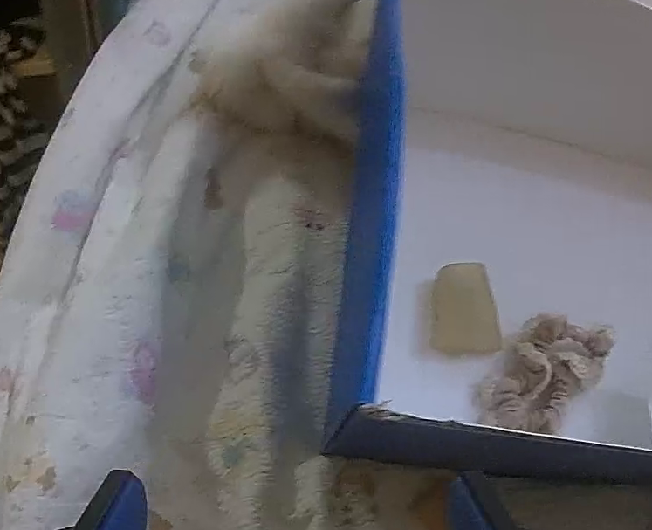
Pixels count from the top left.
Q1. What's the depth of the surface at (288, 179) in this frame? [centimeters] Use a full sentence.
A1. Along the camera's viewing axis, the surface at (288, 179) is 33 cm out.

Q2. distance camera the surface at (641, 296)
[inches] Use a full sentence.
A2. From where the picture was taken, the surface at (641, 296) is about 11 in away.

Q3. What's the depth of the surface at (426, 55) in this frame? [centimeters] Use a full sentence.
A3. The surface at (426, 55) lies at roughly 29 cm from the camera.

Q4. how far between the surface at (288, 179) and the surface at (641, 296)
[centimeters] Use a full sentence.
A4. A straight line from the surface at (288, 179) to the surface at (641, 296) would be 23 cm long.

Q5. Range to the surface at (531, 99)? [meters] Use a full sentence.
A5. Seen from the camera, the surface at (531, 99) lies at a depth of 0.31 m.

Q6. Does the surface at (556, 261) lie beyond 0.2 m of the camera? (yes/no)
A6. Yes

